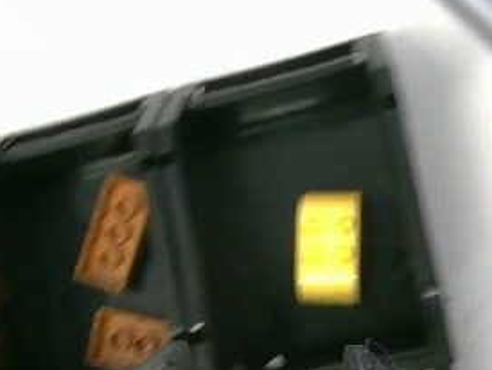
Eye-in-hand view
I'm curious how long the yellow lego near (x=325, y=216) is. Measure in centimeters. Answer in JSON. -> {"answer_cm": 6.1}
Let me know whether the yellow lego near (x=325, y=216) exceeds 5 cm in width. Answer in JSON. -> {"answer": false}
how long the orange brick near (x=119, y=225) is (centimeters)? Answer in JSON. -> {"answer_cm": 6.7}
The orange brick near (x=119, y=225) is how far from the yellow lego near (x=325, y=216) (centimeters)? Answer in JSON. -> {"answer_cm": 12.5}
